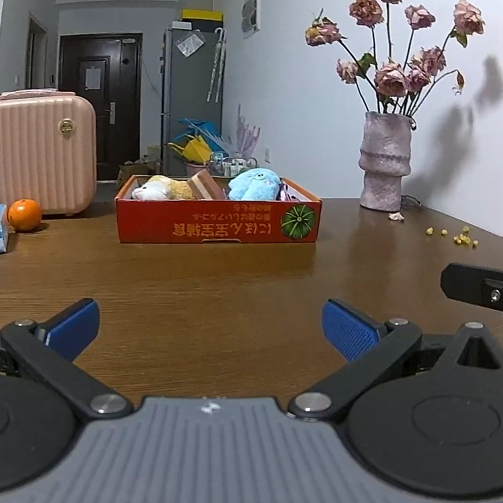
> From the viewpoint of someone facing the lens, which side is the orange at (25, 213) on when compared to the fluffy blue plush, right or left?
right
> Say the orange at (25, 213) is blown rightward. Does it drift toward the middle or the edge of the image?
the middle
